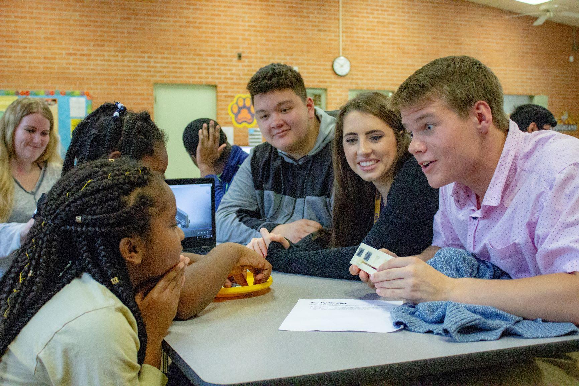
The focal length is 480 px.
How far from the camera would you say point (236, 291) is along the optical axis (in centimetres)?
145

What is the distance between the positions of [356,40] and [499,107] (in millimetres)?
7136

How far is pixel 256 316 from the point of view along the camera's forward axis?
4.15 feet

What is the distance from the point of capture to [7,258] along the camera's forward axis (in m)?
2.22

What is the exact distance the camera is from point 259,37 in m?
7.57

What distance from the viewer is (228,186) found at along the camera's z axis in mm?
3270

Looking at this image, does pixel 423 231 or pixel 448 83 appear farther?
pixel 423 231

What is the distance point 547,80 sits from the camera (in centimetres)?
929

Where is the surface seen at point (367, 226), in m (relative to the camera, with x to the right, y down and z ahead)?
(0.33, 0.14, 2.05)

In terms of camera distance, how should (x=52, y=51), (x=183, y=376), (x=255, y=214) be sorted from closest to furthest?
(x=183, y=376) → (x=255, y=214) → (x=52, y=51)

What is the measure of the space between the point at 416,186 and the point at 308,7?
269 inches

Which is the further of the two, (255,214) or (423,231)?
(255,214)

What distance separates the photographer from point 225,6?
7.40 m

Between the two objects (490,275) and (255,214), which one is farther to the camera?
(255,214)

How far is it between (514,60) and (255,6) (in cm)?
499

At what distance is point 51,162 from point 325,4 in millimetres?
6108

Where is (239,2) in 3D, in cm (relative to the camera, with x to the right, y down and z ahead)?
(-78, -296, 746)

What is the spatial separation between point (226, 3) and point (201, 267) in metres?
6.83

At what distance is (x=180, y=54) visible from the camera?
23.7ft

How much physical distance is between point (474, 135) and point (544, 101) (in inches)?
360

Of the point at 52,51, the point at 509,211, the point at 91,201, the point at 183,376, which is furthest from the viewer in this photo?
the point at 52,51

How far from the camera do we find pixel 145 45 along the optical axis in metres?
7.07

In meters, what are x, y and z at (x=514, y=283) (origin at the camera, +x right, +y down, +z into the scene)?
(0.52, 0.21, 1.12)
